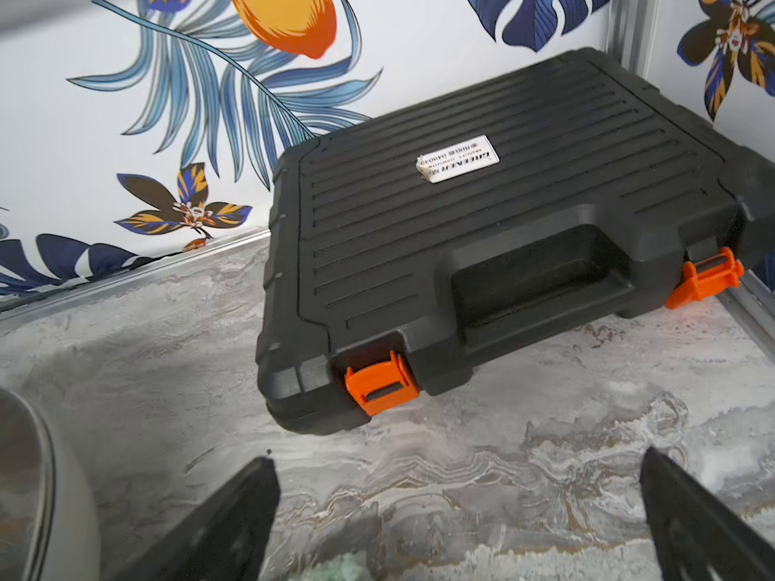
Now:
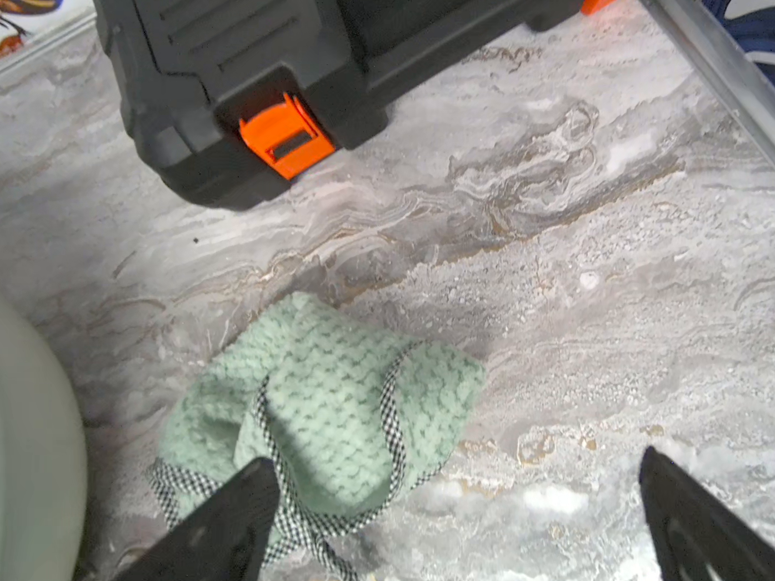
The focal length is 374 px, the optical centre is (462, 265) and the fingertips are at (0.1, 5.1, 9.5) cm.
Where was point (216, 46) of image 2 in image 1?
[348, 305]
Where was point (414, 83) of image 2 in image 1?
[503, 352]
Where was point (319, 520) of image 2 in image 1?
out of view
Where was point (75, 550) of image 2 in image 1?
out of view
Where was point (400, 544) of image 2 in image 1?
out of view
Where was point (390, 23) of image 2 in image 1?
[491, 294]
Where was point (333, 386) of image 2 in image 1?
out of view
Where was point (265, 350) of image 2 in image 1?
out of view
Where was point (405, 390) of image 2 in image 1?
out of view
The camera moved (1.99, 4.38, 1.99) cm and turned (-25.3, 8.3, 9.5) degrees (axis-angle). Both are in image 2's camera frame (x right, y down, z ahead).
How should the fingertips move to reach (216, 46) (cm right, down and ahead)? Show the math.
Match in image 1: (348, 305)
Lens distortion: small, but non-square pixels can throw off triangulation
Estimated depth ≈ 19.7 cm
Right of the camera ≈ -13.0 cm
Down from the camera ≈ -10.8 cm
Offset = (right, down, depth) - fingertips = (-13.0, -10.8, 19.7) - (0.1, 5.1, 9.5) = (-13.1, -15.9, 10.2) cm
Between the fingers? no
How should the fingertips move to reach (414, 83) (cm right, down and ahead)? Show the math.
Match in image 1: (503, 352)
Lens distortion: small, but non-square pixels can throw off triangulation
Estimated depth ≈ 22.6 cm
Right of the camera ≈ -2.9 cm
Down from the camera ≈ -10.3 cm
Offset = (right, down, depth) - fingertips = (-2.9, -10.3, 22.6) - (0.1, 5.1, 9.5) = (-3.0, -15.4, 13.1) cm
Between the fingers? no
